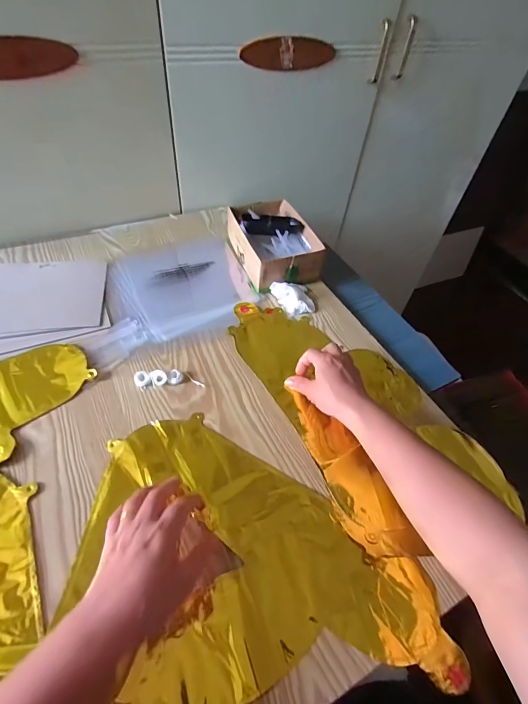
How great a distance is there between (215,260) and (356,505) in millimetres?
490

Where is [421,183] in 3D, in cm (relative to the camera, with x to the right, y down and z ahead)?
(61.2, -65.4, 139.0)

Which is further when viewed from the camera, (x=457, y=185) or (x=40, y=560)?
(x=457, y=185)

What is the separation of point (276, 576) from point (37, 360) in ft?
1.389

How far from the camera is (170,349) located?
54.8cm

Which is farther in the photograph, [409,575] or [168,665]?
[409,575]

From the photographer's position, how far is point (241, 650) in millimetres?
330

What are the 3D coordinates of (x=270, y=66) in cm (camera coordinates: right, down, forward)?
(1.3, -53.4, 67.0)

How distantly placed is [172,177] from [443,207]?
1.105m

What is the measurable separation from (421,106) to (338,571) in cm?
148.4

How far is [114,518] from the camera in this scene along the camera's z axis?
35.3 cm

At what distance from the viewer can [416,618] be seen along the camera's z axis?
35.4 centimetres

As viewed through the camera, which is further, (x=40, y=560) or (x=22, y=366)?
(x=22, y=366)

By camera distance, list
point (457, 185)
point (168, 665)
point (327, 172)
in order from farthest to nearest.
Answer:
1. point (457, 185)
2. point (327, 172)
3. point (168, 665)

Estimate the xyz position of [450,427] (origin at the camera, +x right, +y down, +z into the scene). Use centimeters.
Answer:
(25.8, 10.4, 49.5)

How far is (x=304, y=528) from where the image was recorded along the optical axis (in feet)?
1.308

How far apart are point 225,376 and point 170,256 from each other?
30.2 centimetres

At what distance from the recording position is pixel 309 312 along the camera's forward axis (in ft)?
2.012

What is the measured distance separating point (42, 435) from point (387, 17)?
3.072 ft

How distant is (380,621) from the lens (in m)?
0.350

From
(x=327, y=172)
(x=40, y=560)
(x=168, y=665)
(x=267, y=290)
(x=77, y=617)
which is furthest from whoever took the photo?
(x=327, y=172)

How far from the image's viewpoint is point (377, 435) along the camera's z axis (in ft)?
1.303

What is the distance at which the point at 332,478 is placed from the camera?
1.516 feet
